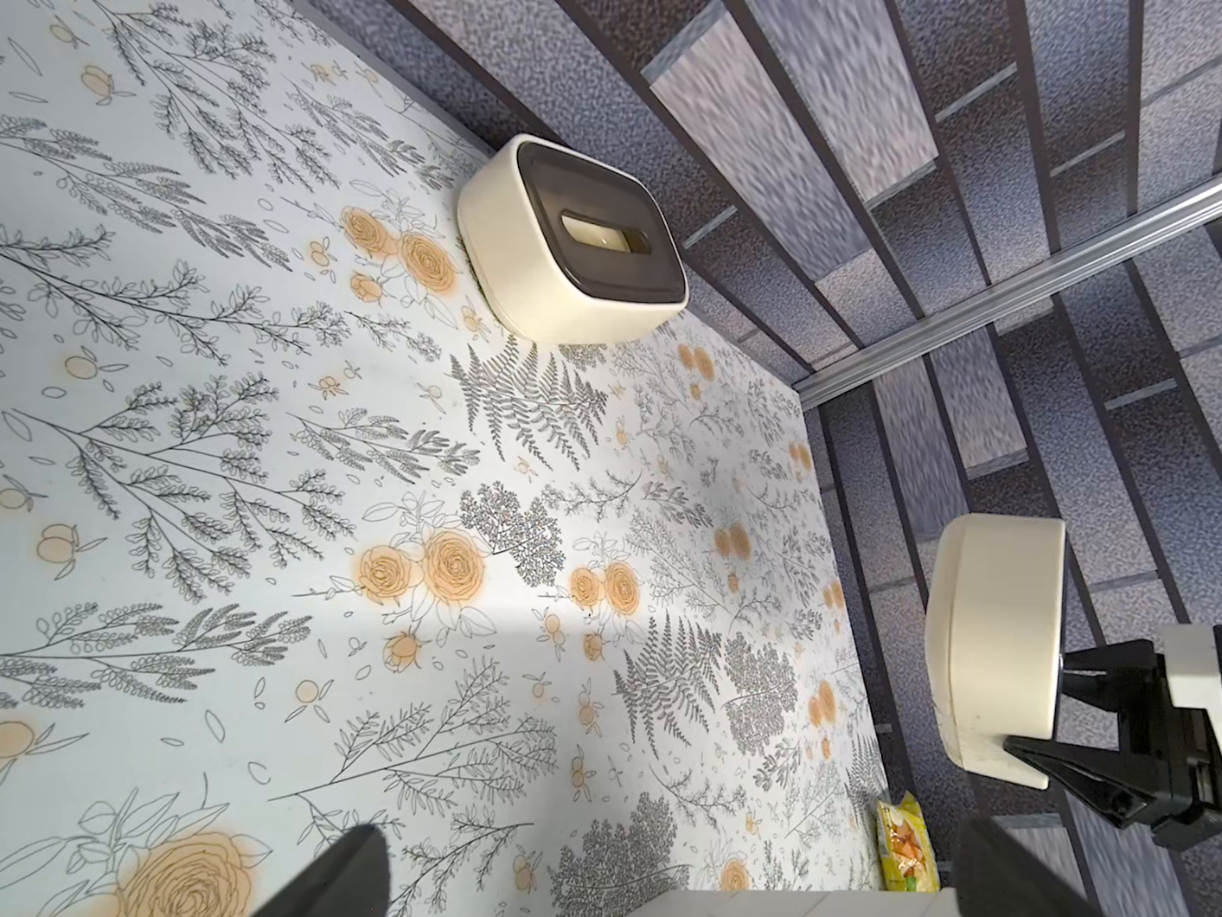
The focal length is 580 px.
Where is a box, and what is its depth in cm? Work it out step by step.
Pixel: (993, 648)
Endpoints: (984, 776), (1002, 516)
Size in the image = √((1002 − 984)² + (776 − 516)²) = 261 px
Actual size ≈ 16.7 cm
Distance = focal length × actual size / size in the image = 580 × 16.7 / 261 = 37.1 cm
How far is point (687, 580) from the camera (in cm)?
53.0
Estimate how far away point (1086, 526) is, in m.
0.742
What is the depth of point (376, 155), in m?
0.381
